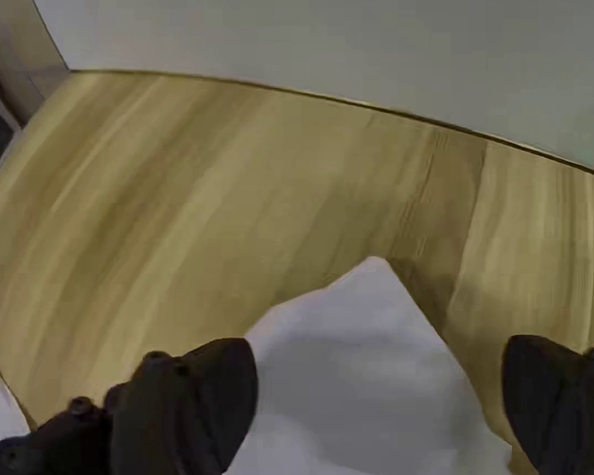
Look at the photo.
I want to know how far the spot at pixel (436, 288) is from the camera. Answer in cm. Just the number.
14
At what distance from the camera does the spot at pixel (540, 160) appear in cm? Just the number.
15
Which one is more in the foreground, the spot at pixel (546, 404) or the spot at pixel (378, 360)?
spot at pixel (546, 404)
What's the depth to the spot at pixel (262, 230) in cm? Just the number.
17
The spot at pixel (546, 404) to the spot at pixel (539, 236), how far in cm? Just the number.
11
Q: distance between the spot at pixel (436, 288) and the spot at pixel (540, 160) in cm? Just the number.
11
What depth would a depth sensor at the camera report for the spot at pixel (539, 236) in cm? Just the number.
13
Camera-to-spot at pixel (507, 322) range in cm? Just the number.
12
